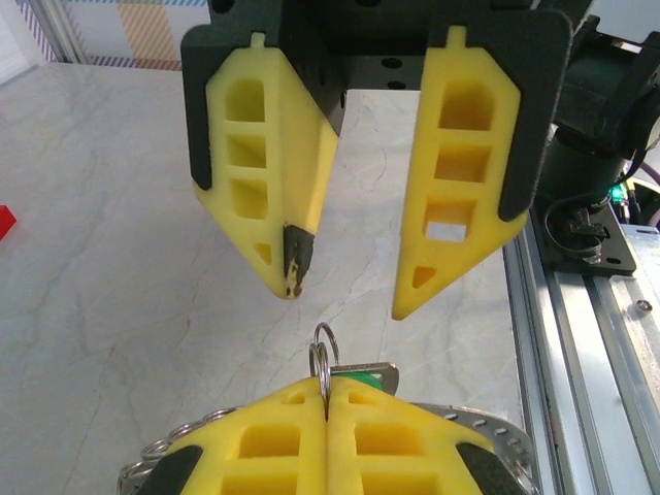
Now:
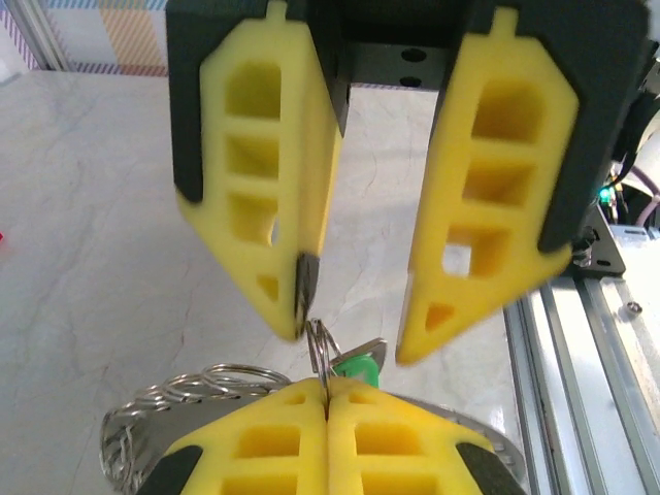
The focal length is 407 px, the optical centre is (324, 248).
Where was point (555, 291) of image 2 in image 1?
[563, 288]
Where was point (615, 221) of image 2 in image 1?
[626, 220]
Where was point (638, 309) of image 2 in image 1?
[648, 307]
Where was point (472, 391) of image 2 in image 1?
[476, 383]
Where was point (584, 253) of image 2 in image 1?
[593, 250]
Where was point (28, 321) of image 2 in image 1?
[38, 302]
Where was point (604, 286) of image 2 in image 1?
[614, 284]
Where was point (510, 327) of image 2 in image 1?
[517, 321]
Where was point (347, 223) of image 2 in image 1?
[355, 215]
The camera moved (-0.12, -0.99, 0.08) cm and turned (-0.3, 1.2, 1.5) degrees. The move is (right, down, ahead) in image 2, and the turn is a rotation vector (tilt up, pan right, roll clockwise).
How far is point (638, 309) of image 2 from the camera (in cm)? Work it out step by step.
Match in image 1: (648, 307)
Lens distortion: small
With the camera's turn undone = (648, 307) rotated by (0.3, -1.2, -1.5) degrees = (635, 296)
Disparity in y = 296 - 309 = -13 px
Pixels from centre = 296 - 248 = 48 px
Depth = (focal length * move down - pixels from centre * move ahead) / disparity = (407 * (-0.99) - 48 * 0.08) / (-13) = (-402.93 - 3.84) / (-13) = -406.77 / (-13) = 31.3 cm
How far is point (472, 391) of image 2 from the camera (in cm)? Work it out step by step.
Match in image 1: (476, 383)
Lens distortion: small
With the camera's turn undone = (476, 383) rotated by (0.3, -1.2, -1.5) degrees = (470, 376)
Disparity in y = 376 - 391 = -15 px
Pixels from centre = 376 - 248 = 128 px
Depth = (focal length * move down - pixels from centre * move ahead) / disparity = (407 * (-0.99) - 128 * 0.08) / (-15) = (-402.93 - 10.24) / (-15) = -413.17 / (-15) = 27.5 cm
